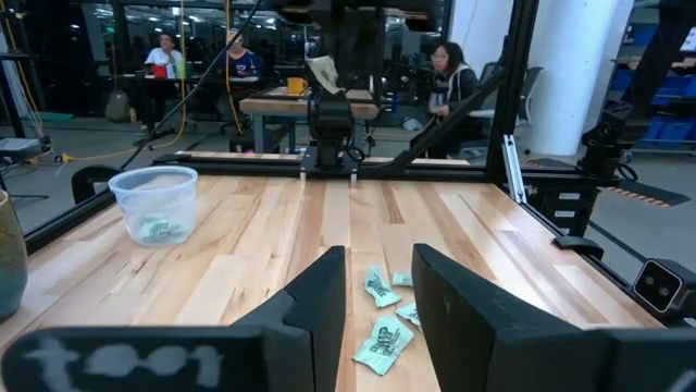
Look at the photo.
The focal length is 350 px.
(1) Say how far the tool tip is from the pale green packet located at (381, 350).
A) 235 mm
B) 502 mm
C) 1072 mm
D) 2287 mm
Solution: A
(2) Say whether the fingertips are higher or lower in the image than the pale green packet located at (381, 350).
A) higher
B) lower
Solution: A
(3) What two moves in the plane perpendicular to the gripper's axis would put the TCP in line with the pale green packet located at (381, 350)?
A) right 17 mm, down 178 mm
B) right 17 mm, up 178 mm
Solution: A
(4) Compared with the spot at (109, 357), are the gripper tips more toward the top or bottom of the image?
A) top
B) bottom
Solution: A
